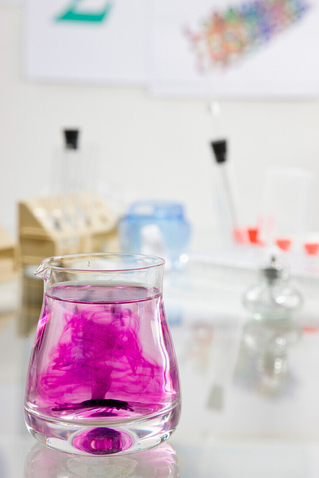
Taking depth into account, what's the distance between the glass flask at (102, 356) and the glass rim at (102, 255)?
I'd say 8.0 cm.
Give me the range from the camera to the glass rim at (102, 255).
About 47.2 cm.
What distance separates the blue plastic container at (156, 230) from the surface at (81, 290)?
approx 41.5 cm
Could you tell me how far apart the surface at (8, 335) and the surface at (4, 359) really are?
Around 5.5 cm.
